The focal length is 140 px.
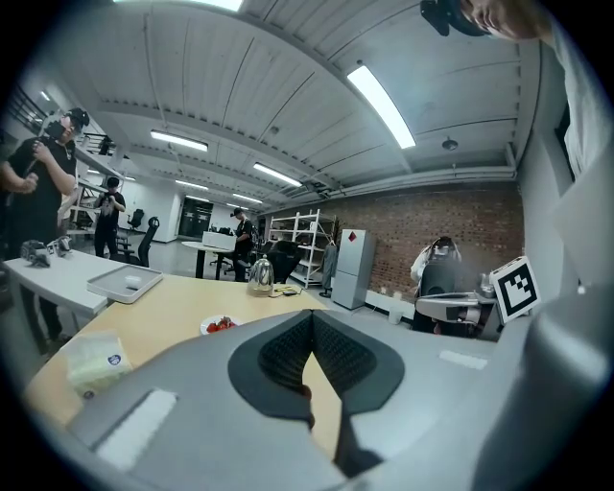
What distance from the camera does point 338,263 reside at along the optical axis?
9.221 feet

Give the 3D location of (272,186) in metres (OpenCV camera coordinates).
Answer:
(-1.176, -1.773, 4.463)

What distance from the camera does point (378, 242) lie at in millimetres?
2828

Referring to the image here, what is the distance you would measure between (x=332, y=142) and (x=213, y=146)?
8.380ft

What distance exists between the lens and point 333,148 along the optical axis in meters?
2.33

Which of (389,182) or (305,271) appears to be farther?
(305,271)

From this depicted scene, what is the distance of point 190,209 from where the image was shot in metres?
4.64

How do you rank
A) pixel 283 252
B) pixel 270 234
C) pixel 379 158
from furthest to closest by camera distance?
pixel 270 234 > pixel 379 158 > pixel 283 252

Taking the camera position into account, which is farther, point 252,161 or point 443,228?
point 252,161

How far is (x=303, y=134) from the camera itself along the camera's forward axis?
82.34 inches

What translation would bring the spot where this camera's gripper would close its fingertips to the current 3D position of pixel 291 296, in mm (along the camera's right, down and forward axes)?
(-121, 299, 758)

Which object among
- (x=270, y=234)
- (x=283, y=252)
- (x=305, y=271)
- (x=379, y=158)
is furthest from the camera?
(x=270, y=234)

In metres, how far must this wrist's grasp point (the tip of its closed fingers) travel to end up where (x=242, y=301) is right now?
0.70

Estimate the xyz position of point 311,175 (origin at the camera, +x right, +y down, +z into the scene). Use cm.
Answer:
(5.0, -149.6, 310.6)

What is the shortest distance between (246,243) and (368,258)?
237.7 cm

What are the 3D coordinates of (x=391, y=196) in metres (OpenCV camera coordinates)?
(1.736, -0.941, 2.723)

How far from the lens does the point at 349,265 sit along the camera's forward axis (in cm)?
262.1

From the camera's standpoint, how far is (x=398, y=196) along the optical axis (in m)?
2.61

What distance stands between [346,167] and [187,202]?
5.78m

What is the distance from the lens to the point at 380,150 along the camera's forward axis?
208.1 cm

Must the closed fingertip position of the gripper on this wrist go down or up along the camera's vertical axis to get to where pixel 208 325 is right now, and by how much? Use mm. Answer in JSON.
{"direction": "down", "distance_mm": 222}

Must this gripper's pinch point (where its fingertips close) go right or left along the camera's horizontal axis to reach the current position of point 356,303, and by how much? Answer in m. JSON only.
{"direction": "right", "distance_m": 0.896}

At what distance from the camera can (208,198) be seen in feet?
15.44

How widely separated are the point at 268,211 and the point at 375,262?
4390 mm

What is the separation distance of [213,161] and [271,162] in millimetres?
1739

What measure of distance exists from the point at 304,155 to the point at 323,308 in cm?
289.7
